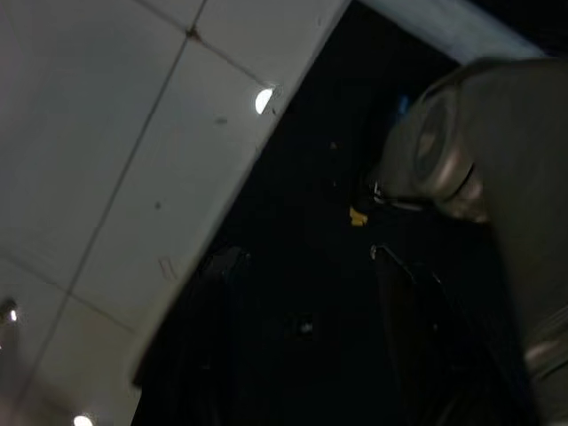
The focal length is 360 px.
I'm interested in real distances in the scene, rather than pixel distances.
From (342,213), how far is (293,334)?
27.2 centimetres

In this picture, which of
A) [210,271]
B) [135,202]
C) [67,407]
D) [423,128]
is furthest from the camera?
[67,407]

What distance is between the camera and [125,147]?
2.253ft

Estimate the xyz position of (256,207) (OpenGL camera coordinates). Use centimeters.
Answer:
(-5.6, 0.9, -67.6)

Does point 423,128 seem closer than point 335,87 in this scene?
Yes

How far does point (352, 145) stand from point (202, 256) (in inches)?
14.23

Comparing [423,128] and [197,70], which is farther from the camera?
[197,70]

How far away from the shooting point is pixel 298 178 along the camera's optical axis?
64.8 centimetres

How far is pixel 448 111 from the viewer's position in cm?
25.9

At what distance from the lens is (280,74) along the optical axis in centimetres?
60.9

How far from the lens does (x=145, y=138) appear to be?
67.6 cm

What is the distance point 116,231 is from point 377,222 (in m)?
0.52

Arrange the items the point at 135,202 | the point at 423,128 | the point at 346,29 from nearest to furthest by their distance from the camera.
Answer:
the point at 423,128
the point at 346,29
the point at 135,202

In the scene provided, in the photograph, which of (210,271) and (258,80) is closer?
(210,271)

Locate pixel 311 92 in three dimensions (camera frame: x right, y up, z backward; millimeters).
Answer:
(44, 202, -609)

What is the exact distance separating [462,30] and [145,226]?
65.4cm

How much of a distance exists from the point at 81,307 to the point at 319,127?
2.146ft

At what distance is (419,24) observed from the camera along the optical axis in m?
0.56

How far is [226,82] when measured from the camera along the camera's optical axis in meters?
0.63

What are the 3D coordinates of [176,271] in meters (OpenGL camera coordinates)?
(-0.225, -0.121, -0.738)

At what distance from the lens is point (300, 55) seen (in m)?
0.59

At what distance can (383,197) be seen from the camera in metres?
0.55

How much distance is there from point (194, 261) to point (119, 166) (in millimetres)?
236
